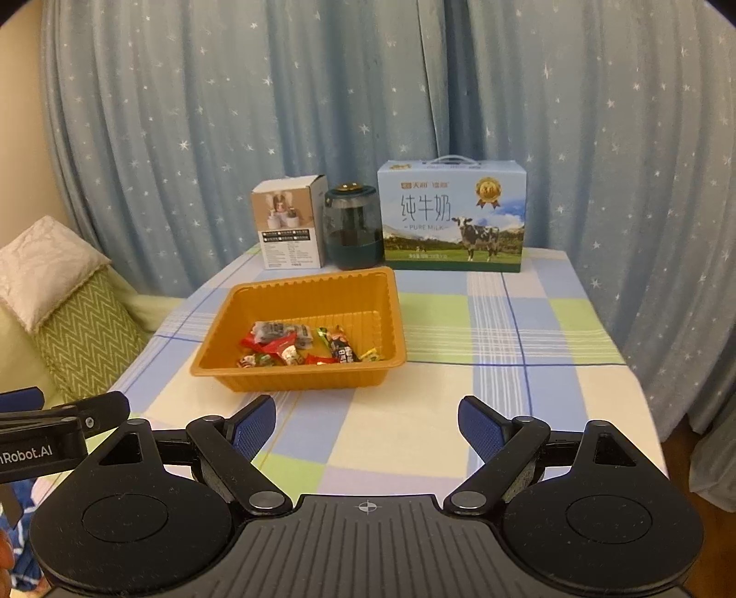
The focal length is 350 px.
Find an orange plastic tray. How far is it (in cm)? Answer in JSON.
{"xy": [359, 300], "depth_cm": 55.6}
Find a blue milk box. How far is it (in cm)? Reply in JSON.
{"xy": [451, 212], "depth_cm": 60.7}
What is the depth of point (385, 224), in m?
0.648
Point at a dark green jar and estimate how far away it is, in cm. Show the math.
Pixel: (351, 215)
Endpoints: (323, 229), (381, 223)
Span in pixels = √((381 - 323)² + (229 - 223)²) = 58 px
Real span ≈ 11.7 cm
Distance = focal length · real span / span in pixels = 350 · 11.7 / 58 = 70.6 cm
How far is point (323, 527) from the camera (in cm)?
5.0
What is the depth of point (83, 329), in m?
0.878
